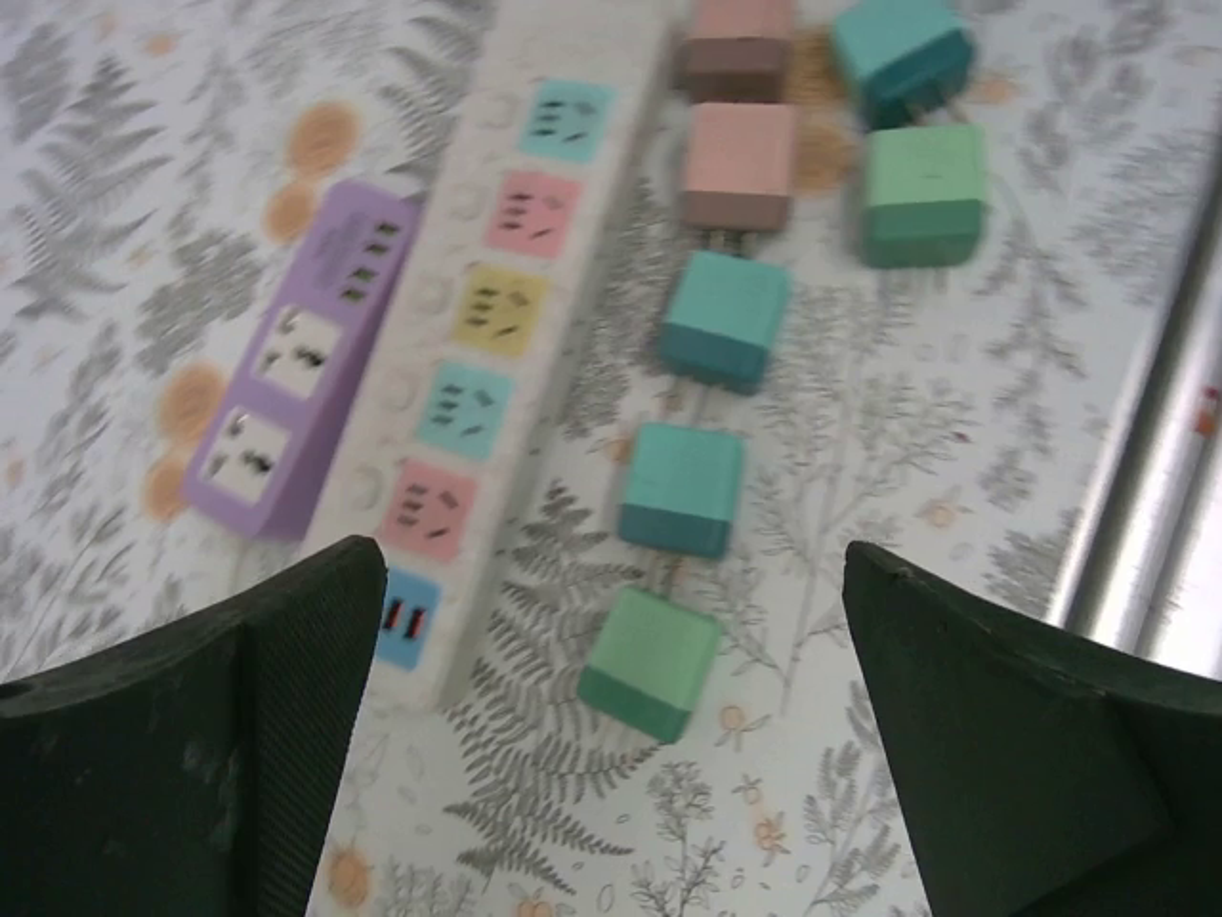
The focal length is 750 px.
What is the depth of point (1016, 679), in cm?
8.4
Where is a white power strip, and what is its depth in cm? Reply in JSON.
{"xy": [464, 386], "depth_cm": 29.7}
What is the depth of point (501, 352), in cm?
29.5
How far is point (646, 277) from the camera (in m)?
0.317
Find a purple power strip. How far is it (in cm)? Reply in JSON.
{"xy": [256, 472], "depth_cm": 31.4}
